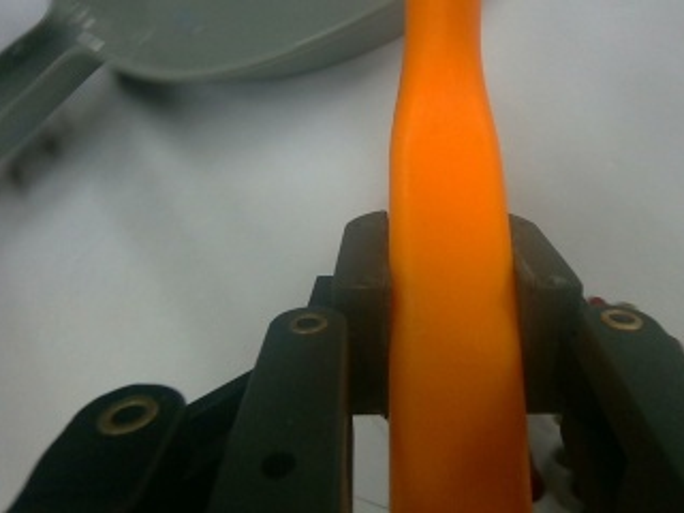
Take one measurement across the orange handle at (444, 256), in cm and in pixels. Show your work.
Real size ≈ 2.2 cm
Edges: (390, 256), (511, 256)
Apparent size = 511 - 390 = 121 px
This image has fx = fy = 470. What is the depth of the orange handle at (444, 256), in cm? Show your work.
Distance = focal length × real size / apparent size = 470 × 2.2 / 121 = 8.5 cm
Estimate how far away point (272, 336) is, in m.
0.070
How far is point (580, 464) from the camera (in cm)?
7.1
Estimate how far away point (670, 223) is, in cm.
13.9
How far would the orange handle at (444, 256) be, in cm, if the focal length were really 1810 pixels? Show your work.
Distance = focal length × real size / apparent size = 1810 × 2.2 / 121 = 32.9 cm
